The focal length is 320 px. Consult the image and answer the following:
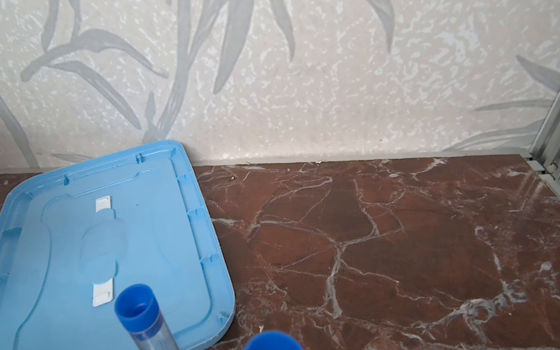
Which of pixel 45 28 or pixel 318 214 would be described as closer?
pixel 318 214

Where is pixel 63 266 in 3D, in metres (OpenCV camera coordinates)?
(-0.240, 0.095, 0.339)

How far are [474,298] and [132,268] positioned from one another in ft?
1.111

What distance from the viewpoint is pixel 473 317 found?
28.3 cm

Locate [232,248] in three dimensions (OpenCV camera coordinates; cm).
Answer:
(-5.4, 7.8, 35.5)

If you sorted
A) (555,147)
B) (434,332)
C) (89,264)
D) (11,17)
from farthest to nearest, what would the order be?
(555,147)
(11,17)
(89,264)
(434,332)

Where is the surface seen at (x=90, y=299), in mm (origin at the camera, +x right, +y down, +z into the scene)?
(-190, 117, 306)

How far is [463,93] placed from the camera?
0.458m

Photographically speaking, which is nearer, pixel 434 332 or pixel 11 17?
pixel 434 332

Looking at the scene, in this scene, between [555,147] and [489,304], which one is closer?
[489,304]

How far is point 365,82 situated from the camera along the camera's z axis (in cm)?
45.3

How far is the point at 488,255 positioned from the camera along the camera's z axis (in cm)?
33.2

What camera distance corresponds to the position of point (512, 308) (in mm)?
288

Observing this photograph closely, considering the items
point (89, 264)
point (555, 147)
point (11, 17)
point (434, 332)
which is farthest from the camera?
point (555, 147)

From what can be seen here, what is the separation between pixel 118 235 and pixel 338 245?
0.257 m

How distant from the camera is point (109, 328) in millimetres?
282

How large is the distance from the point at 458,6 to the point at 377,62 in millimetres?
103

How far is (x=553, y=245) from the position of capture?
0.338m

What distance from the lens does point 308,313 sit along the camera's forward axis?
11.51 inches

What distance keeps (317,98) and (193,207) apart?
8.85 inches

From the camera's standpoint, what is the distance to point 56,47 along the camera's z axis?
43.0 centimetres

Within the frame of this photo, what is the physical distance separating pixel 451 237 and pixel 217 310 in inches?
10.15

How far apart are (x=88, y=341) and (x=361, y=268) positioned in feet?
0.872
